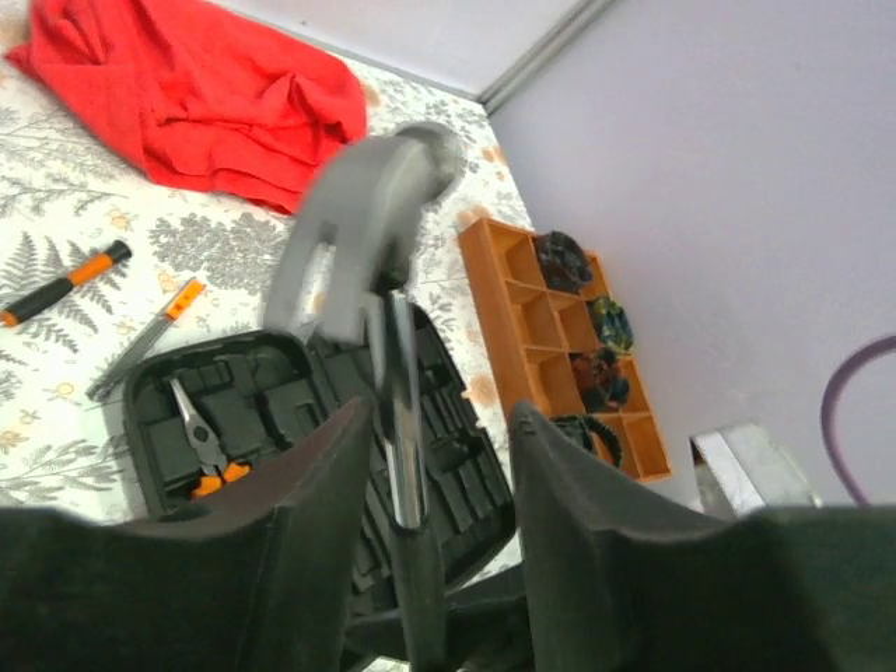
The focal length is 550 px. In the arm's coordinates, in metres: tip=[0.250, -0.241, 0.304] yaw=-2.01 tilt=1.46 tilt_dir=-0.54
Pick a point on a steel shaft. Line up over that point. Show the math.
Steel shaft: pixel (403, 422)
Where the gripper would land: (138, 555)
Error right in the picture ≈ -0.020 m, ignoring height (the point only appears right of the landing spot because of the viewpoint)
Error up in the picture ≈ -0.013 m, ignoring height (the point only appears above the landing spot because of the viewpoint)
Picture right, in the arm's axes = (cos(yaw), sin(yaw)) = (cos(-2.01), sin(-2.01)) = (-0.425, -0.905)
Picture up, in the arm's axes = (-sin(yaw), cos(yaw)) = (0.905, -0.425)
Move = error right * picture right + error up * picture up = -0.020 * (-0.425, -0.905) + (-0.013) * (0.905, -0.425) = (-0.003, 0.024) m
Goal = tip + move = (0.250, -0.241) + (-0.003, 0.024) = (0.247, -0.217) m
Distance to move = sqrt((-0.003)^2 + 0.024^2) = 0.024 m
Lined up before the move (within 0.02 m)? 0.024 >= 0.02, so no
